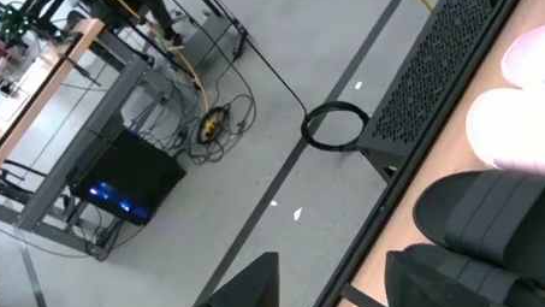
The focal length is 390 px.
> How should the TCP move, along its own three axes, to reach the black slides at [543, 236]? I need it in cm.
Right: 21.1 centimetres; down: 9.5 centimetres; forward: 21.6 centimetres
